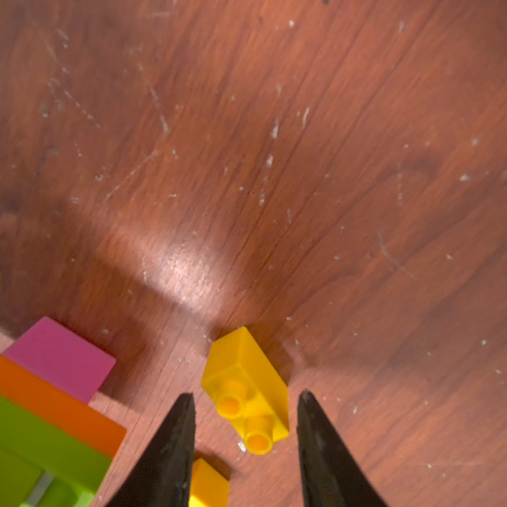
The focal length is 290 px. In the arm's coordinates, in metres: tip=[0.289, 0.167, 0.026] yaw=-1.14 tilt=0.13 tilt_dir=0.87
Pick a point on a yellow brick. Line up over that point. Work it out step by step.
Yellow brick: pixel (243, 384)
Spot straight below the gripper: (250, 410)
Gap right in the picture ~ -0.002 m
Gap up in the picture ~ 0.012 m
Picture right, in the arm's axes = (cos(yaw), sin(yaw)) = (cos(-1.14), sin(-1.14)) = (0.418, -0.909)
Picture up, in the arm's axes = (-sin(yaw), cos(yaw)) = (0.909, 0.418)
Move = gap right * picture right + gap up * picture up = -0.002 * (0.418, -0.909) + 0.012 * (0.909, 0.418) = (0.010, 0.007) m
Target = tip + move = (0.289, 0.167) + (0.010, 0.007) = (0.299, 0.174) m
Length of the move = sqrt(0.010**2 + 0.007**2) = 0.012 m
Already lined up (within 0.02 m)? 0.012 < 0.02, so yes
